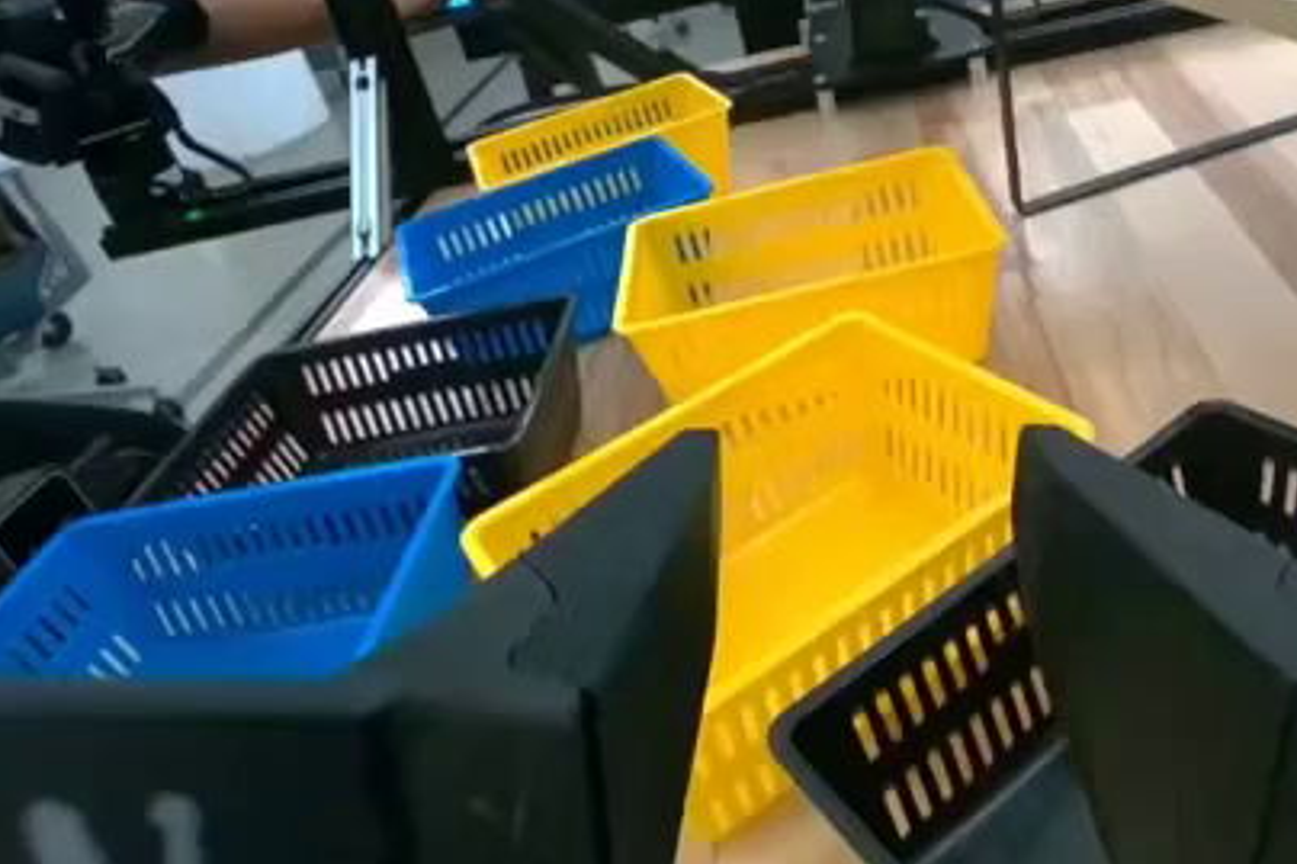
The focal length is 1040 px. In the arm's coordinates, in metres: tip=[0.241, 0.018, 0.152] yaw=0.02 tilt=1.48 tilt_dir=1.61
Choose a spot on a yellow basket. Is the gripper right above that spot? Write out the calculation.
Yellow basket: pixel (794, 483)
Going straight down, the gripper lands: below the picture
Error right in the picture ≈ -0.041 m
Error up in the picture ≈ 0.217 m
Picture right, in the arm's axes = (cos(yaw), sin(yaw)) = (cos(0.02), sin(0.02)) = (1.000, 0.020)
Picture up, in the arm's axes = (-sin(yaw), cos(yaw)) = (-0.020, 1.000)
Move = error right × picture right + error up × picture up = -0.041 × (1.000, 0.020) + 0.217 × (-0.020, 1.000) = (-0.045, 0.216) m
Goal = tip + move = (0.241, 0.018) + (-0.045, 0.216) = (0.196, 0.234) m
Distance to move = √((-0.045)² + 0.216²) = 0.221 m
Lined up (within 0.02 m)? 0.221 ≥ 0.02, so no
